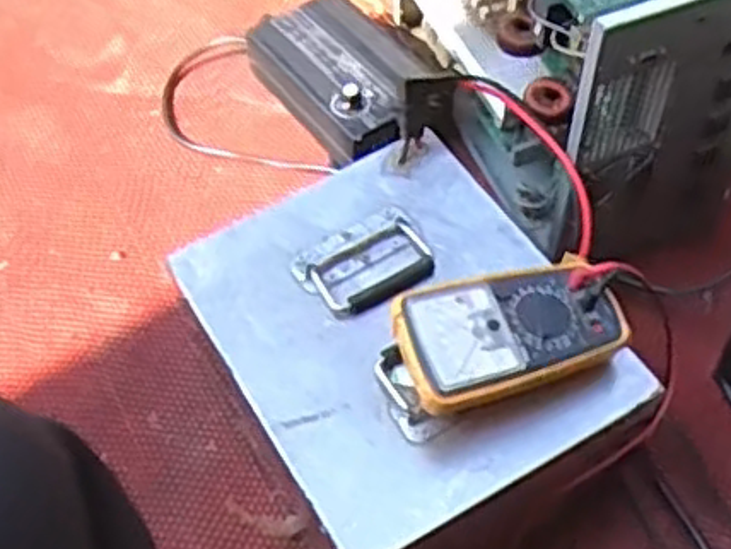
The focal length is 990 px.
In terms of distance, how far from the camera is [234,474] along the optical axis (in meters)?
0.87

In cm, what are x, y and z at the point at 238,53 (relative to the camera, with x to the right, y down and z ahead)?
(-14.8, -25.6, 113.1)

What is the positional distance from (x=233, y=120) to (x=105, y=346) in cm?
30.0

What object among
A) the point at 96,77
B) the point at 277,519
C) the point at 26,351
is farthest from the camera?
the point at 96,77

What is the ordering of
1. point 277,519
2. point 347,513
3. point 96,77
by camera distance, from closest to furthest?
point 347,513 < point 277,519 < point 96,77

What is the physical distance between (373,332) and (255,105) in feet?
1.46

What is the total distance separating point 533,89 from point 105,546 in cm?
63.2

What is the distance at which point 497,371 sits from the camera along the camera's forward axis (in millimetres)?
689

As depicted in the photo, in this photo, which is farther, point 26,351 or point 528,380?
point 26,351

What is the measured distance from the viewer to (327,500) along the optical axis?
687 mm

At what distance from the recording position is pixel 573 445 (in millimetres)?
710

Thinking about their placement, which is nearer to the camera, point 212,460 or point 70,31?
point 212,460

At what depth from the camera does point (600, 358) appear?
0.71m

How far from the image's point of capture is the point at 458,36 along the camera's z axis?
3.311 ft

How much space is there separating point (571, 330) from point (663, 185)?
24.3cm

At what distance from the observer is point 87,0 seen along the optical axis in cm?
119.6

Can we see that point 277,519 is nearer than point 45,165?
Yes

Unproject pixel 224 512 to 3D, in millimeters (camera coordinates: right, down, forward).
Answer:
(-122, 204, 847)

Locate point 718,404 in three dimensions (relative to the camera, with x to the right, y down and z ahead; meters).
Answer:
(0.310, 0.114, 0.897)

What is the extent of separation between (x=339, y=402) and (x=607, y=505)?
26.8 centimetres

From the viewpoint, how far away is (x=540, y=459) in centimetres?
70.4

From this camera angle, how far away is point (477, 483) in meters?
0.70

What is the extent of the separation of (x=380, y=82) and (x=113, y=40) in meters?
0.37
